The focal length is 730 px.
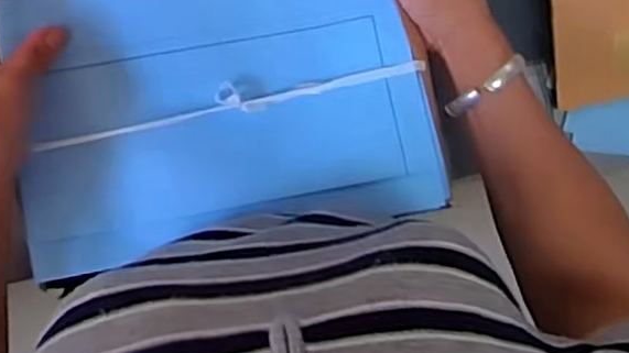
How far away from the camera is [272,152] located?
0.554 metres

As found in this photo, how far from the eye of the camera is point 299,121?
1.808 feet

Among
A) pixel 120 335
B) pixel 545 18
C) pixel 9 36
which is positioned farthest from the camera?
pixel 545 18

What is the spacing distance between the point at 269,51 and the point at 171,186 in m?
0.129

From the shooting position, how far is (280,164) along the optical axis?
1.821 ft

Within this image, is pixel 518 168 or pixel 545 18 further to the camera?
pixel 545 18

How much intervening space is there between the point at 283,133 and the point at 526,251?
192 millimetres

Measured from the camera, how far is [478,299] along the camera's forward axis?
0.375 metres

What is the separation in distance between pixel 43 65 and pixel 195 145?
125 millimetres

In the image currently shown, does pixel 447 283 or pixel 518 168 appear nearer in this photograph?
pixel 447 283

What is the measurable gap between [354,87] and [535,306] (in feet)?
0.658

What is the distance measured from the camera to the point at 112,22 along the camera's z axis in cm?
54.3

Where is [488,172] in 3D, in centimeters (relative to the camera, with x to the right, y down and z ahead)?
(12.5, -0.4, 54.2)

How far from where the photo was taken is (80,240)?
52.0 cm

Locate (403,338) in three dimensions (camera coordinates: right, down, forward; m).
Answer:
(0.039, 0.072, 0.333)

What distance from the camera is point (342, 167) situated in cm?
54.8

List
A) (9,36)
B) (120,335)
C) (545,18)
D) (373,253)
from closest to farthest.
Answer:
(120,335), (373,253), (9,36), (545,18)

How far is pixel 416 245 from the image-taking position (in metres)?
0.398

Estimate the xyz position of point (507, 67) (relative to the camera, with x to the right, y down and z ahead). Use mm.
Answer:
(139, -79, 539)

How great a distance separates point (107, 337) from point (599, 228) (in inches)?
12.62

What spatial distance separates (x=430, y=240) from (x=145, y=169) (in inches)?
9.11

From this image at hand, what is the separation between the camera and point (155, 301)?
37.0 cm
